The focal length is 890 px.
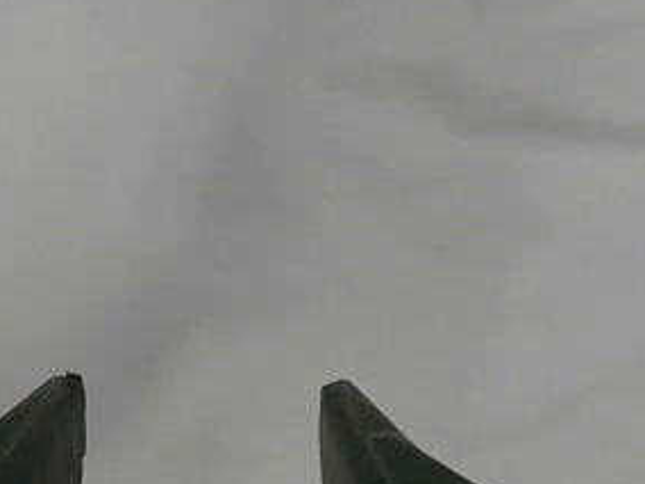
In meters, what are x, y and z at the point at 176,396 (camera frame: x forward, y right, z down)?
(0.213, -0.036, 0.038)

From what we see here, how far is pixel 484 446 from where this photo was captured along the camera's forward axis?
0.23 metres

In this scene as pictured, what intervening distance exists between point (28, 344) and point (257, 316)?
0.181 feet

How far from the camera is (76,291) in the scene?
20.4 centimetres

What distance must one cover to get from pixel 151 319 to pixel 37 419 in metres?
0.09

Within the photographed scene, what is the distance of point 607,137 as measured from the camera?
0.21 metres

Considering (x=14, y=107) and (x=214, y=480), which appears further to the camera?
(x=214, y=480)

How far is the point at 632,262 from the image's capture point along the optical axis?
0.22 m

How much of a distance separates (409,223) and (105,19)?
82 millimetres

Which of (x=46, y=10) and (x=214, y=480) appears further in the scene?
(x=214, y=480)

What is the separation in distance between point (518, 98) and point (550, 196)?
24mm

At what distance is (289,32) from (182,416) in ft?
0.31

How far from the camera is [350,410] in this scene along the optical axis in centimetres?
12.6

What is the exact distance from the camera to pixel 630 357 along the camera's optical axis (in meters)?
0.22

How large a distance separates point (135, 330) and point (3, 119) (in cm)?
5.7

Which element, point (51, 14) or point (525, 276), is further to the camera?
point (525, 276)

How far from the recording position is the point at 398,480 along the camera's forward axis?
9.9 centimetres

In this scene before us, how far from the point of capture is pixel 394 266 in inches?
8.31

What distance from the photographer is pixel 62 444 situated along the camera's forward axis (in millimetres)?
126

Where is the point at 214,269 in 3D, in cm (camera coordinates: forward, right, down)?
(20.6, -2.5, 0.6)

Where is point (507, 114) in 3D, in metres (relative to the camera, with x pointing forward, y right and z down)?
(0.205, 0.041, -0.028)
